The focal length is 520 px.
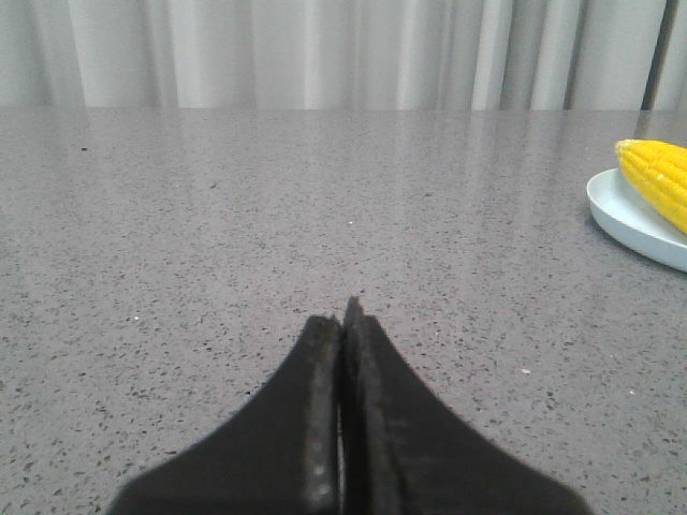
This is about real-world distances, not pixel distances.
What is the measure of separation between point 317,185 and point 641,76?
55.0 cm

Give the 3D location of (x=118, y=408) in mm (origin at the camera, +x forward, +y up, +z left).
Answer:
(213, -70, 91)

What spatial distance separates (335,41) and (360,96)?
0.082 m

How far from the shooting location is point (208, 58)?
705 mm

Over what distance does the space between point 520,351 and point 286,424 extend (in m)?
0.199

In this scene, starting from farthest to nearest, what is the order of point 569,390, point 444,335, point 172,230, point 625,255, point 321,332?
1. point 172,230
2. point 625,255
3. point 444,335
4. point 569,390
5. point 321,332

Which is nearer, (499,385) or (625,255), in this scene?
(499,385)

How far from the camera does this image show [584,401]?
22.0 cm

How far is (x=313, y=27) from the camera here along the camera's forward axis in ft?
2.260

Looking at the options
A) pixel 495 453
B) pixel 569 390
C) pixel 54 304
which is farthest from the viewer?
pixel 54 304

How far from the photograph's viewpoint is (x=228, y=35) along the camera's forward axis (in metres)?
0.704

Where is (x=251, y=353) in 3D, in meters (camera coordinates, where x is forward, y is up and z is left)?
(0.245, -0.056, 0.043)

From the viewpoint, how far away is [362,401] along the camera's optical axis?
88 mm

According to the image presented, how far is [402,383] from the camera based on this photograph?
0.290 feet

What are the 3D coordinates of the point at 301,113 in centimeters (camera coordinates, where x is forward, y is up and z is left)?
(70.6, 16.2, 5.8)

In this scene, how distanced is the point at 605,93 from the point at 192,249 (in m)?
0.669

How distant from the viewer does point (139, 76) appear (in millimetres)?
726

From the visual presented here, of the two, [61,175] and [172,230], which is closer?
[172,230]

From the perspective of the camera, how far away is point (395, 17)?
27.64 inches

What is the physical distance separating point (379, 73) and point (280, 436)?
714mm

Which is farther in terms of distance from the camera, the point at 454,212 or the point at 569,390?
the point at 454,212

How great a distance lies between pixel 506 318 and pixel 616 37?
62.4 centimetres

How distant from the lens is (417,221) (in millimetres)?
383
